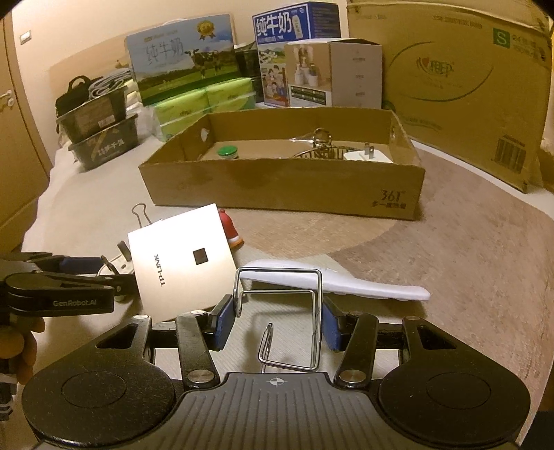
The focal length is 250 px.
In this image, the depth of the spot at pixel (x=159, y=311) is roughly 0.19 metres.
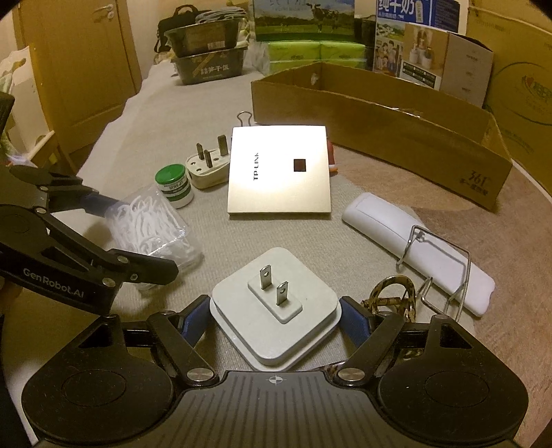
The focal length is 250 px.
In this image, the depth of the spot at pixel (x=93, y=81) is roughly 1.19 metres.
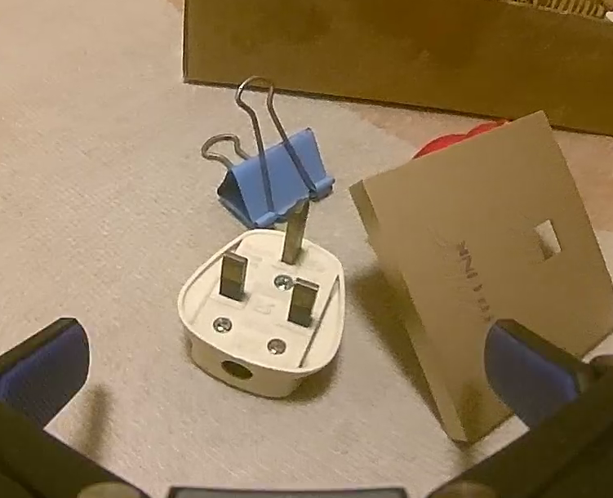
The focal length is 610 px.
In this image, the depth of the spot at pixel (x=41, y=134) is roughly 0.24 metres.
